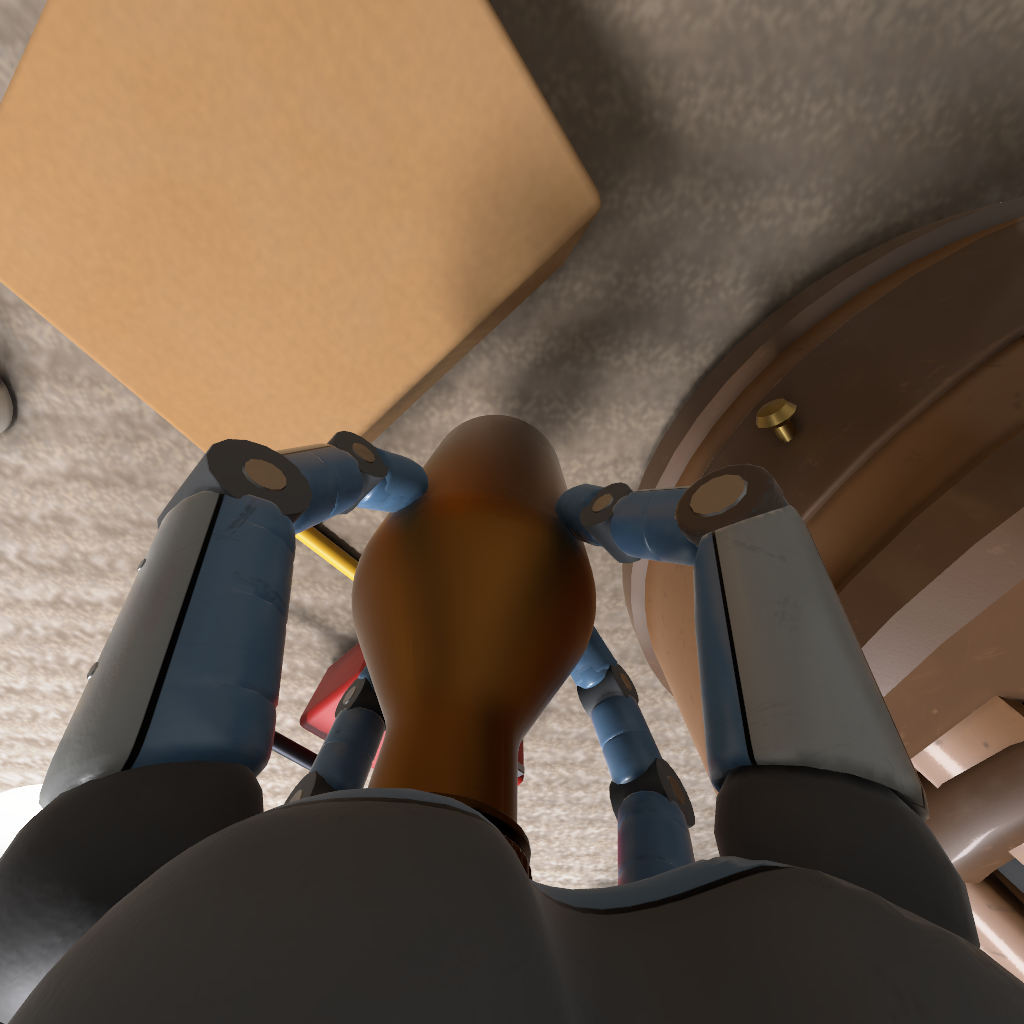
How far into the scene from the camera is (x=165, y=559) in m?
0.060

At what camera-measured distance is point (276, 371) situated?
0.209 m

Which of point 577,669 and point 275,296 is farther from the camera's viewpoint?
point 275,296

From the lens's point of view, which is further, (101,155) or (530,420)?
(530,420)

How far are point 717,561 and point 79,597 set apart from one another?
0.721m

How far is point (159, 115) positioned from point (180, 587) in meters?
0.238

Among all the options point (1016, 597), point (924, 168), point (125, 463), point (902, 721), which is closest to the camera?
point (1016, 597)

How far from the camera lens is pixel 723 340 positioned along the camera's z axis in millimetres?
346

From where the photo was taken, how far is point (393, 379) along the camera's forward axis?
21.1cm

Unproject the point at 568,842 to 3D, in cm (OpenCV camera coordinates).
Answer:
(10.8, 62.9, 71.7)

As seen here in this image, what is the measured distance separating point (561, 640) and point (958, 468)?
176 mm

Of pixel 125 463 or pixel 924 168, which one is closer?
pixel 924 168

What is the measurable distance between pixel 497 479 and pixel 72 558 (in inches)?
23.92

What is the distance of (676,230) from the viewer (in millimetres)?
311

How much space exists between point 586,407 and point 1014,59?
37.2 centimetres

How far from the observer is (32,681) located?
0.544m

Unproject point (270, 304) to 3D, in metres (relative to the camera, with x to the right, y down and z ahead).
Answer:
(-0.125, -0.108, 0.195)

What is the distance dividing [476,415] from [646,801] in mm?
326

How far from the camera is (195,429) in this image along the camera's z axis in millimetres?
224

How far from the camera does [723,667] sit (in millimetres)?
59

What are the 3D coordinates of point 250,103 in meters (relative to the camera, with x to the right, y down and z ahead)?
(-0.113, -0.176, 0.163)

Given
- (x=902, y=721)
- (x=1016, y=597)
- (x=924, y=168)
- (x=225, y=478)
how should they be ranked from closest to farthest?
(x=225, y=478)
(x=1016, y=597)
(x=902, y=721)
(x=924, y=168)

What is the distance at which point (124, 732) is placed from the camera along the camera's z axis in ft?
0.141
